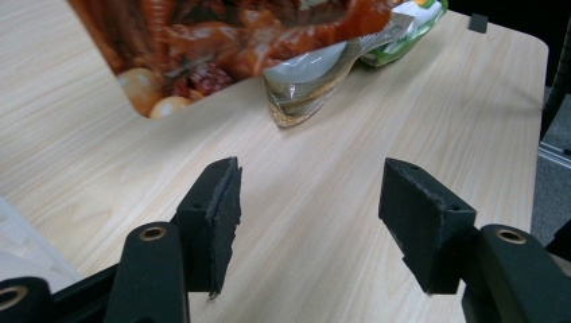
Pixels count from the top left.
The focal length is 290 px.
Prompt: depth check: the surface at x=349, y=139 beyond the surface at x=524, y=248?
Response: Yes

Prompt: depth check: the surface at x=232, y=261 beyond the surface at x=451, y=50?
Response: No

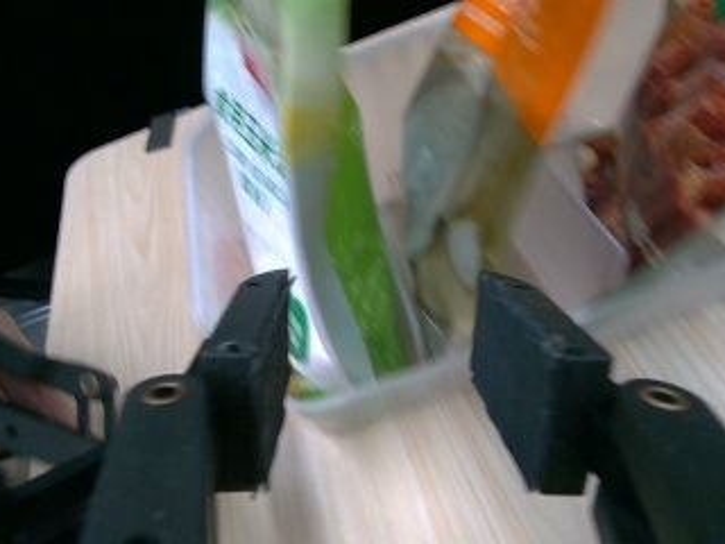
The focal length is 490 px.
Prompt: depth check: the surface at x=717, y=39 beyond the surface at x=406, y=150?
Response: No

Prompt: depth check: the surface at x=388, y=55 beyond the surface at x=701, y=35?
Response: Yes

